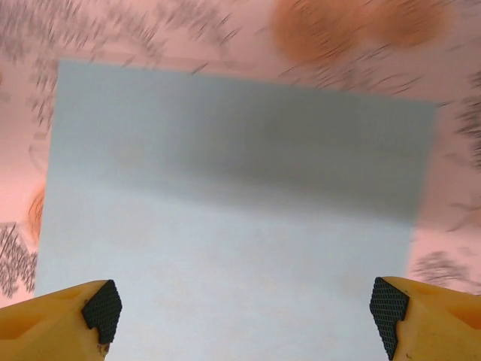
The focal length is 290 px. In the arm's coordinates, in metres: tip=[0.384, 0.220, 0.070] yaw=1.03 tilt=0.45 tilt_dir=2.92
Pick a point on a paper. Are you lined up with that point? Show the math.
Paper: pixel (243, 207)
Going straight down, the gripper lands at: (261, 249)
Offset right in the image ≈ -0.010 m
Offset up in the image ≈ 0.022 m
Image right, in the arm's axes = (cos(yaw), sin(yaw)) = (cos(1.03), sin(1.03)) = (0.515, 0.857)
Image up, in the arm's axes = (-sin(yaw), cos(yaw)) = (-0.857, 0.515)
Move = offset right × image right + offset up × image up = -0.010 × (0.515, 0.857) + 0.022 × (-0.857, 0.515) = (-0.024, 0.003) m
New position = tip + move = (0.384, 0.220) + (-0.024, 0.003) = (0.360, 0.223) m
Distance to move = √((-0.024)² + 0.003²) = 0.024 m
Lined up (within 0.02 m)? 0.024 ≥ 0.02, so no
